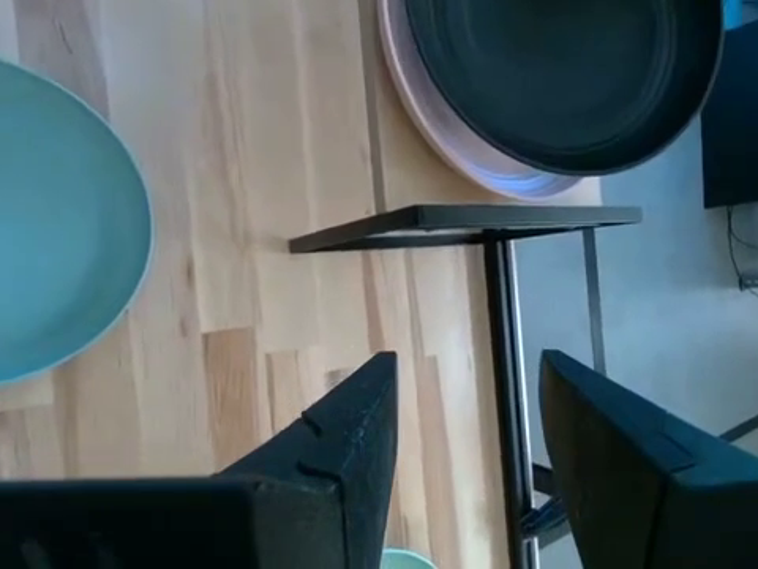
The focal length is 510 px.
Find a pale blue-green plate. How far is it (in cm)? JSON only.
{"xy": [32, 228], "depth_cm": 30.6}
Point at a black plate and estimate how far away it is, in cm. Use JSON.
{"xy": [572, 78], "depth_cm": 31.1}
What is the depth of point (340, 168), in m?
0.431
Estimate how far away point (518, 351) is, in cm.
52.6
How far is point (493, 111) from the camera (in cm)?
28.4
